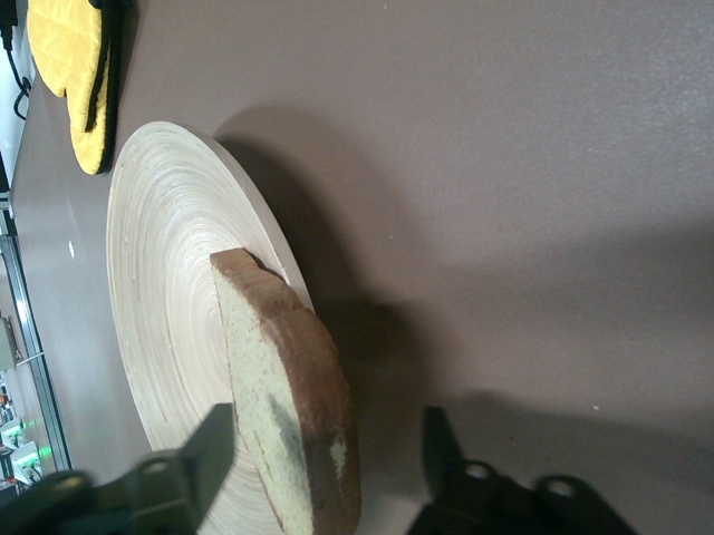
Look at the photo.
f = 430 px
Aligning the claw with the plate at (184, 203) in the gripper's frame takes 11 centimeters to the left and 9 centimeters up.
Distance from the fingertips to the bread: 3 centimeters.
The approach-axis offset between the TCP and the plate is 14 centimeters.
